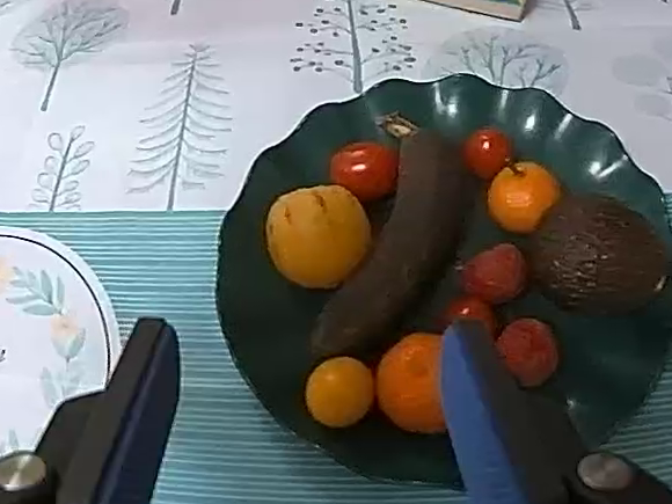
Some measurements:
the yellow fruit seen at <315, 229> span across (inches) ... 2.0
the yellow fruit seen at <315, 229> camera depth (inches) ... 13.1
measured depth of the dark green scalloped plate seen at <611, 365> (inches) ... 12.0
